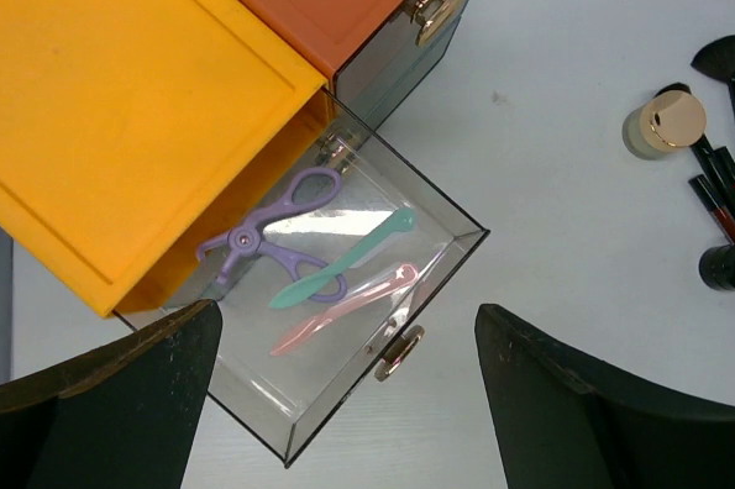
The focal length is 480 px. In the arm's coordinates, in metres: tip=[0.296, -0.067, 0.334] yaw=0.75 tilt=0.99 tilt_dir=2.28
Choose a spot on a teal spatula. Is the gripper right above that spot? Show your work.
Teal spatula: pixel (399, 221)
Spot straight below the gripper: (340, 308)
Offset right in the picture ≈ 0.037 m
Offset up in the picture ≈ 0.054 m
Picture right, in the arm's axes = (cos(yaw), sin(yaw)) = (cos(0.75), sin(0.75)) = (0.732, 0.682)
Picture up, in the arm's axes = (-sin(yaw), cos(yaw)) = (-0.682, 0.732)
Move = offset right * picture right + offset up * picture up = 0.037 * (0.732, 0.682) + 0.054 * (-0.682, 0.732) = (-0.010, 0.065) m
New position = tip + move = (0.296, -0.067) + (-0.010, 0.065) = (0.286, -0.002) m
Length of the move = sqrt((-0.010)^2 + 0.065^2) = 0.066 m
Lined up (within 0.02 m)? 0.066 >= 0.02, so no
